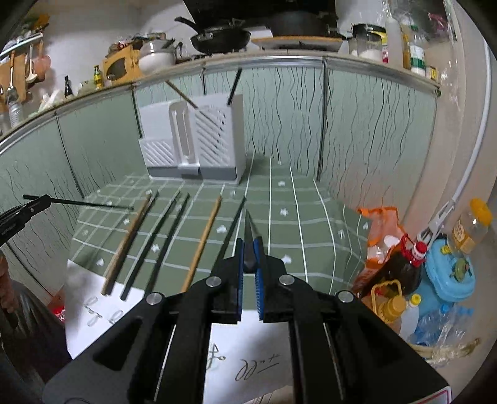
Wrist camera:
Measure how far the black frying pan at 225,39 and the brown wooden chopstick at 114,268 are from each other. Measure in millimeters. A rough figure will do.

1000 mm

